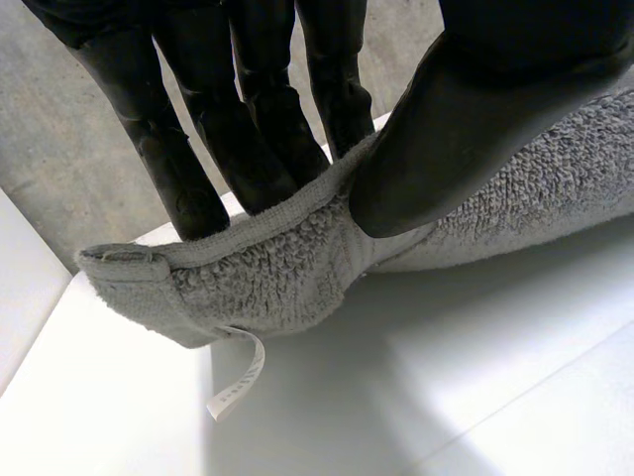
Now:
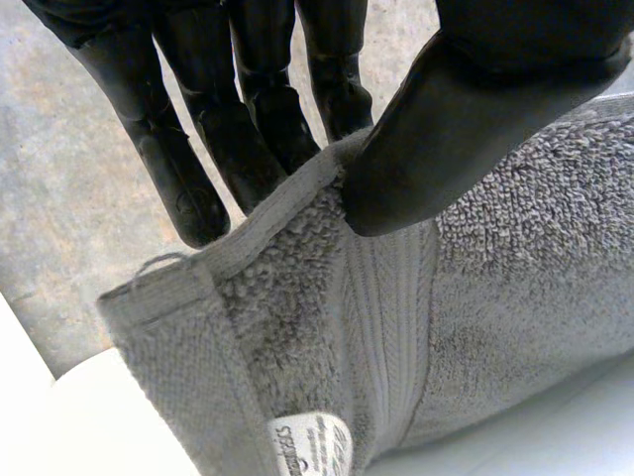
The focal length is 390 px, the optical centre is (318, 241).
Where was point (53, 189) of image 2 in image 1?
[31, 54]
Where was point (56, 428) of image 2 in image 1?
[73, 318]
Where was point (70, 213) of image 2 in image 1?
[57, 85]
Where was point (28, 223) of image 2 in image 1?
[10, 98]
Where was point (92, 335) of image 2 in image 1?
[104, 230]
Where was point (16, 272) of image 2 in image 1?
[8, 157]
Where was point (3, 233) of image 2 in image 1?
out of view
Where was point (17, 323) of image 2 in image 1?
[19, 215]
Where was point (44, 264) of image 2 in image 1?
[37, 147]
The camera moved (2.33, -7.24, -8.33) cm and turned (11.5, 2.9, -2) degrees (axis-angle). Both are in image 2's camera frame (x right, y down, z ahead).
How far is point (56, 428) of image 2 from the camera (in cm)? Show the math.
In image 1: (73, 318)
Lens distortion: small
Without the rotation = (73, 318) rotated by (-11.5, -2.9, 2) degrees = (24, 398)
Parallax in x = 24 − 56 = -32 px
Pixels from centre = 24 − 318 = -294 px
Depth = (focal length × move right − pixels from centre × move ahead) / parallax = (390 × 2.33 − (-294) × (-8.33)) / (-32) = (908.7 − 2449.02) / (-32) = -1540.32 / (-32) = 48.1 cm
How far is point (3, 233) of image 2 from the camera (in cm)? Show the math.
In image 1: out of view, so can't triangulate
Depth ≈ 58.3 cm
